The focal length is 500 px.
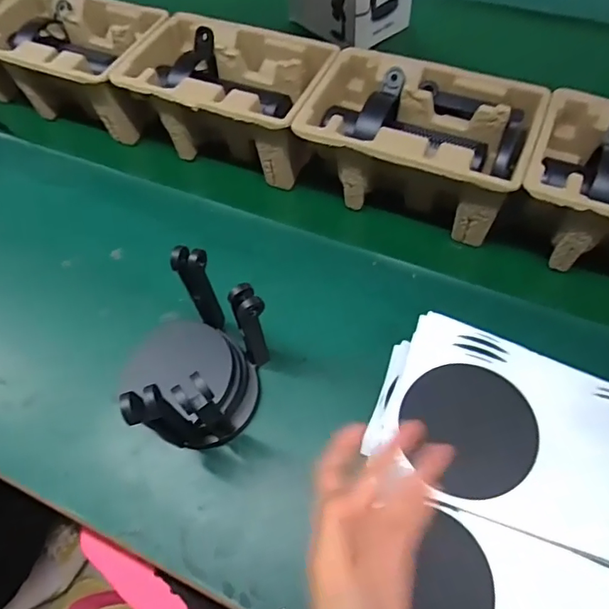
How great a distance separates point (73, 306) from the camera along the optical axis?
1.762 ft

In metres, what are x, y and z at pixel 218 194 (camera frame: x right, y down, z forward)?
(-0.114, -0.145, 0.656)

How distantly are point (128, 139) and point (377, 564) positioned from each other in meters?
0.585

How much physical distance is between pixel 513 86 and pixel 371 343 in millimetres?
297

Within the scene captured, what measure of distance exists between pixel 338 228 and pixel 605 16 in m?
1.128

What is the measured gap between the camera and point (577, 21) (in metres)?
1.320

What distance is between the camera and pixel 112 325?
0.529 metres

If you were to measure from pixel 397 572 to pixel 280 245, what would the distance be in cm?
35.1

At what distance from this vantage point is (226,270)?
55.0 centimetres

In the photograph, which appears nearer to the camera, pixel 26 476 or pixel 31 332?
pixel 26 476

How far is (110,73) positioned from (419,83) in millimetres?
338

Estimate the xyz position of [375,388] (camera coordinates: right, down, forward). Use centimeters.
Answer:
(6.4, 7.6, 44.8)

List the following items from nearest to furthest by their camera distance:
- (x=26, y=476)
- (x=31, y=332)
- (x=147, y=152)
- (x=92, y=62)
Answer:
(x=26, y=476) < (x=31, y=332) < (x=92, y=62) < (x=147, y=152)

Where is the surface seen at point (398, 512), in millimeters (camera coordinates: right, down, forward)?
(61, 135, 324)

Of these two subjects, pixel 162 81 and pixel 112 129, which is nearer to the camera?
pixel 162 81

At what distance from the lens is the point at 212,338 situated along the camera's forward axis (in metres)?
0.448

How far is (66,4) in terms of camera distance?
64.7 cm

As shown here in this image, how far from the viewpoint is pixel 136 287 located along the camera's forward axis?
0.550 metres

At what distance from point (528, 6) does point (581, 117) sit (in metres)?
1.177

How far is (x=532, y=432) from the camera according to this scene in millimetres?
350

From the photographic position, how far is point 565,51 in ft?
4.610

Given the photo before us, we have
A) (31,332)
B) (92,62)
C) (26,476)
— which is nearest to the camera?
(26,476)

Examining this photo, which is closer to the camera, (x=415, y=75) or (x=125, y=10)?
(x=415, y=75)
